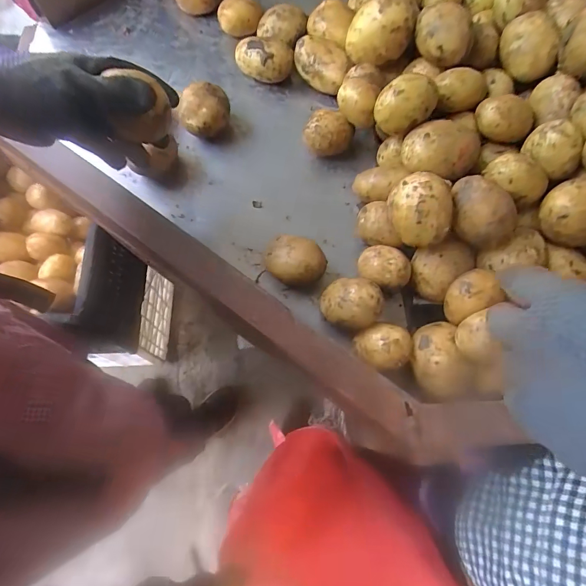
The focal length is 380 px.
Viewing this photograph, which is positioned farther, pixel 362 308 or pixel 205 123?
pixel 205 123

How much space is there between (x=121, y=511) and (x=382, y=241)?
393mm

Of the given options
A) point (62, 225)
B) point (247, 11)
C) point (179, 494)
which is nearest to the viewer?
point (247, 11)

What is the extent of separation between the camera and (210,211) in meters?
0.440

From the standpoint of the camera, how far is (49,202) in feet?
2.468

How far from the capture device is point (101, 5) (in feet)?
1.720

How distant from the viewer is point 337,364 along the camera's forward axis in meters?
0.326

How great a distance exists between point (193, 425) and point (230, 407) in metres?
0.100

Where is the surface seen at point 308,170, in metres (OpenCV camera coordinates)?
(0.019, -0.148, 0.458)

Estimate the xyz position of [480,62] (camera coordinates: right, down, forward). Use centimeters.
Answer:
(21.5, -26.5, 43.4)

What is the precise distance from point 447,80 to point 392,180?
122 millimetres

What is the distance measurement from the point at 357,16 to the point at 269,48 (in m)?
0.110

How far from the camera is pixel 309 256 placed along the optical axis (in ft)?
1.227

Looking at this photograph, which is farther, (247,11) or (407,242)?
(247,11)

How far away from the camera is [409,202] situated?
1.133 ft

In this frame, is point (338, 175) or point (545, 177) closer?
point (545, 177)

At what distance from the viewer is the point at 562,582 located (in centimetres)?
27.2

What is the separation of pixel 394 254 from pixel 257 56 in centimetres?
29.7

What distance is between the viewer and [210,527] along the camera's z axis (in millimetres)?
930

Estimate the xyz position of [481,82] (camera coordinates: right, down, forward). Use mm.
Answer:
(210, -233, 420)

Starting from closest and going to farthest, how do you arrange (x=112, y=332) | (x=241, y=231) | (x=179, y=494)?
(x=241, y=231) → (x=112, y=332) → (x=179, y=494)

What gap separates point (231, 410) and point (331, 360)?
27.43 inches

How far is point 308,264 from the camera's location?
1.220ft
